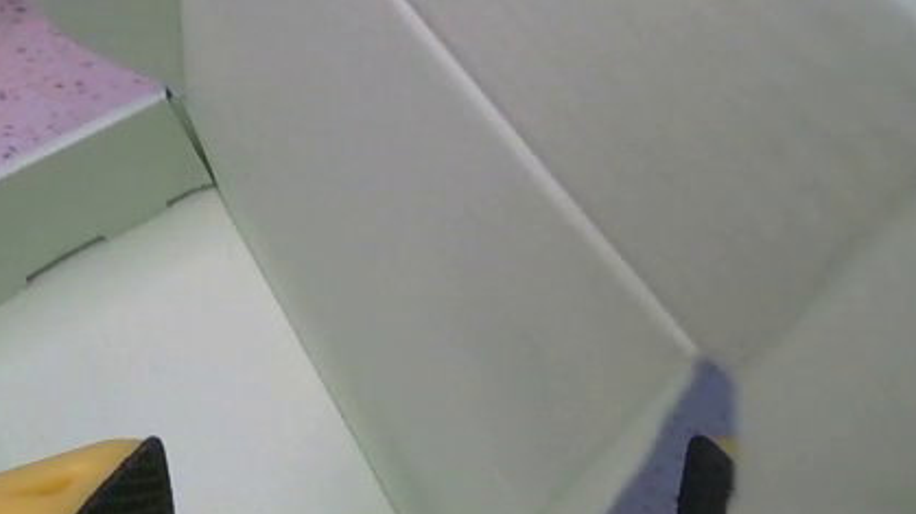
The end effector reaches the lid at column 586, row 25 with its fingertips after moving 1 cm to the right, 5 cm up and 1 cm forward.
